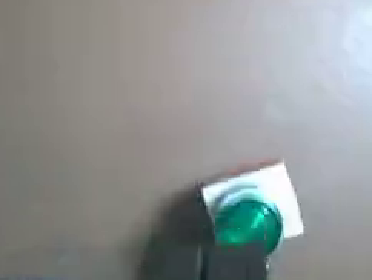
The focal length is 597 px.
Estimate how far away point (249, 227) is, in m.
0.216
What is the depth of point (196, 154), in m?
0.295
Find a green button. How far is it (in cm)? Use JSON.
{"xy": [246, 220], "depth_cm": 21.7}
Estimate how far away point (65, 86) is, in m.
0.297
